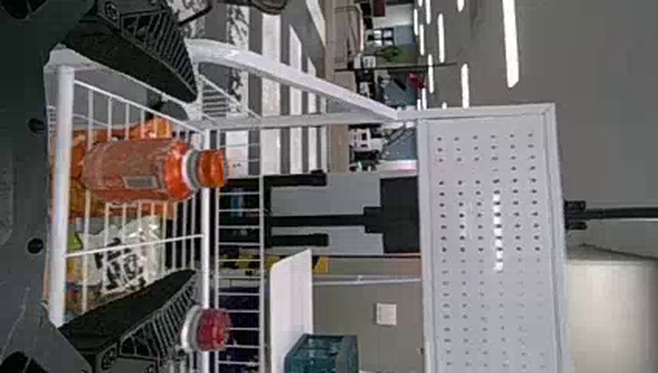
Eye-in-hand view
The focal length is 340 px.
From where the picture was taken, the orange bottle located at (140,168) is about 31 centimetres away.
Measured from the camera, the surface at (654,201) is 193 centimetres away.
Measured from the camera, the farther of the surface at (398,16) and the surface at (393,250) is the surface at (398,16).
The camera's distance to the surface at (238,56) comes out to 32 centimetres.
